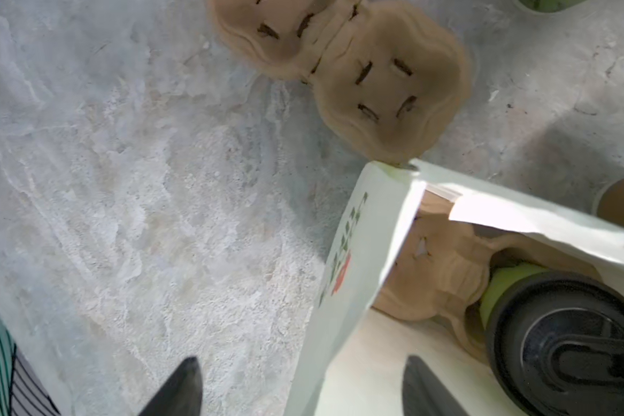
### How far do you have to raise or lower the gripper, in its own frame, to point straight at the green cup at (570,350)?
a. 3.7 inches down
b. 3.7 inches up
a.

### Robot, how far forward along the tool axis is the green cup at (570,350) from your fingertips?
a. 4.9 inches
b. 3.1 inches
b.

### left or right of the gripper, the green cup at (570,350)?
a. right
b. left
a.

